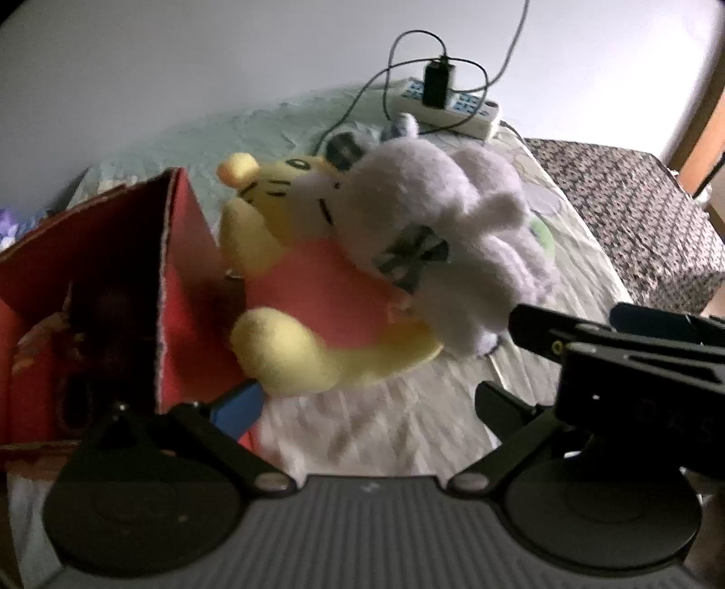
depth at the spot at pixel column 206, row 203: 0.363 meters
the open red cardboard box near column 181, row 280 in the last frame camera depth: 0.180 meters
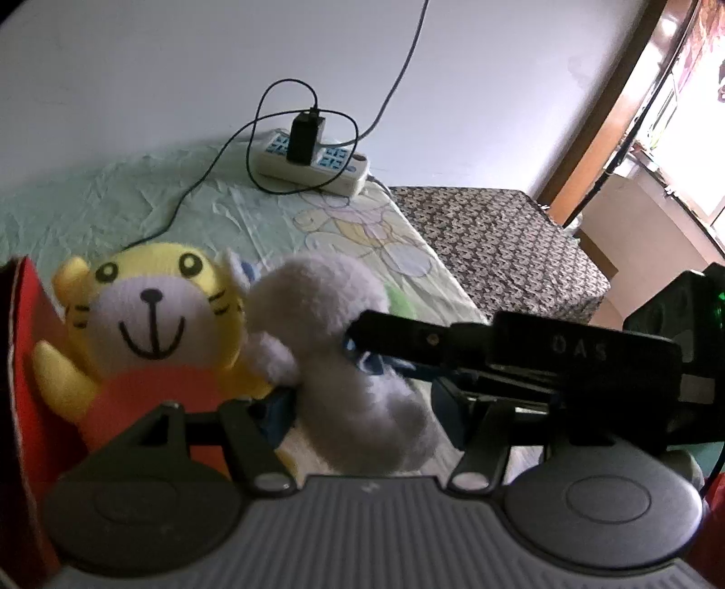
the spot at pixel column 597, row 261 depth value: 1.959 meters
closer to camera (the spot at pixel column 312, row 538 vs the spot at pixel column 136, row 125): the spot at pixel column 312, row 538
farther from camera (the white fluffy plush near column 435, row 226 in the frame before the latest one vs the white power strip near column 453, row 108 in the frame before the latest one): the white power strip
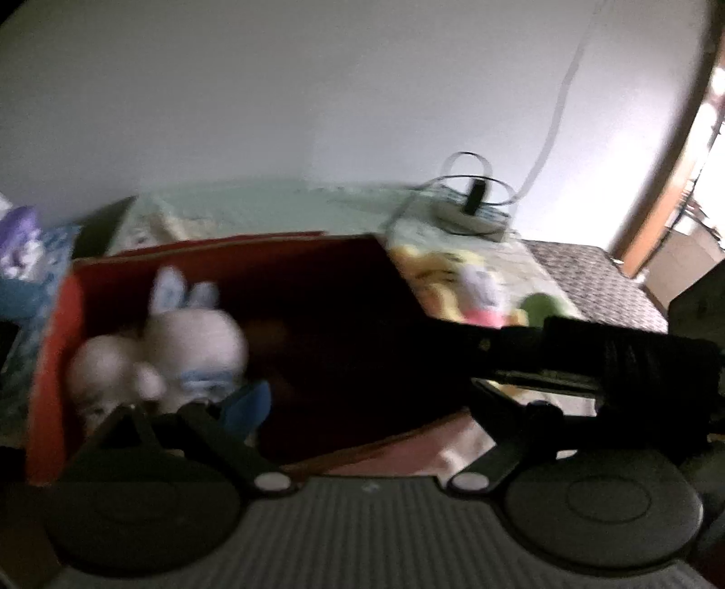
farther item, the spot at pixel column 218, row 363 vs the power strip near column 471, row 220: the power strip near column 471, row 220
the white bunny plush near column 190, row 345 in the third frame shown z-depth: 0.195 meters
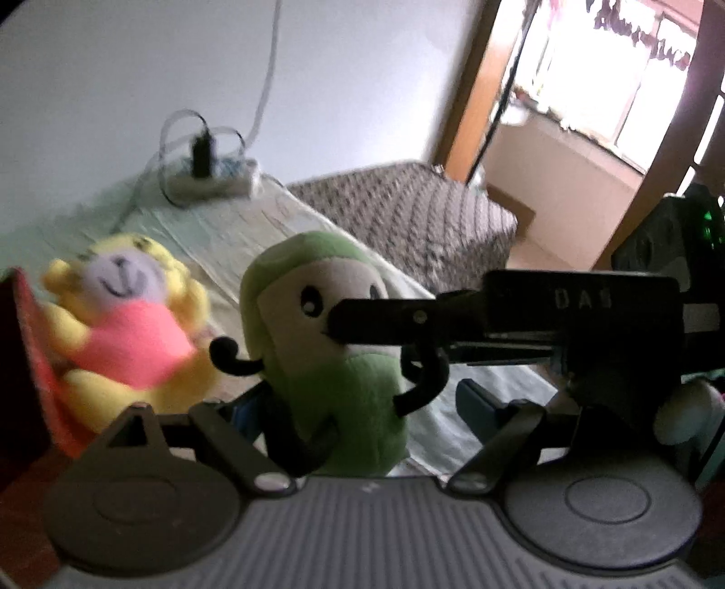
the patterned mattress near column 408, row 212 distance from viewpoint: 0.878 meters
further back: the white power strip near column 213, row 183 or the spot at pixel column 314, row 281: the white power strip near column 213, row 183
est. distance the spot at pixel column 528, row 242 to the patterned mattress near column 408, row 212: 1.786 meters
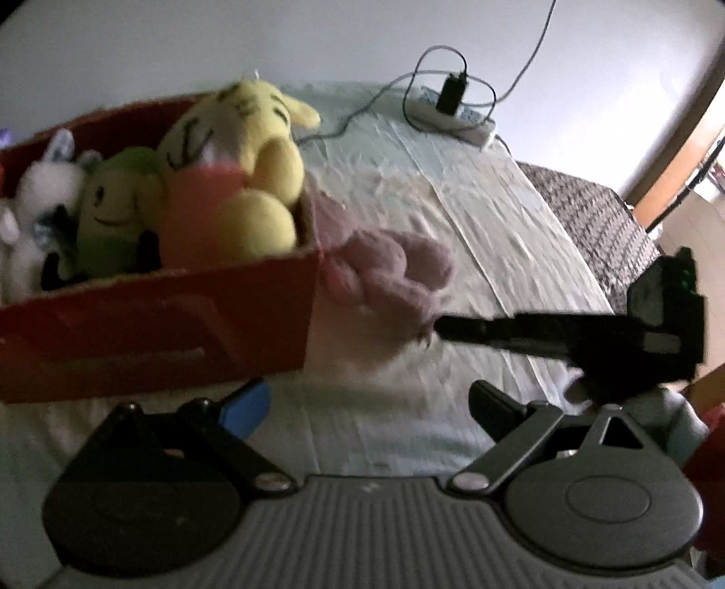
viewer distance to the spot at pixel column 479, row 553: 0.040 meters
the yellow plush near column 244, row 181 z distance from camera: 0.162 meters
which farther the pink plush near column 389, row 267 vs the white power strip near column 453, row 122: the white power strip
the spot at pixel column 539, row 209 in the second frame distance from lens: 0.995 meters
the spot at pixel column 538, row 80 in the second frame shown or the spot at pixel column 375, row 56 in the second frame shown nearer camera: the spot at pixel column 375, row 56 in the second frame shown
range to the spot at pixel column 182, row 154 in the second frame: 0.429 meters
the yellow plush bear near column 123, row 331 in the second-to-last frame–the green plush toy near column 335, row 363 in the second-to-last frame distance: 0.164 meters
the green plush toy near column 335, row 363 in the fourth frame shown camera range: 0.137 meters
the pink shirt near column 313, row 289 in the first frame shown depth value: 0.176 meters
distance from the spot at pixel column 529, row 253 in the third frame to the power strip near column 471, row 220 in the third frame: 0.145 meters
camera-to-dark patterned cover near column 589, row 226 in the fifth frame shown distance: 0.740 meters
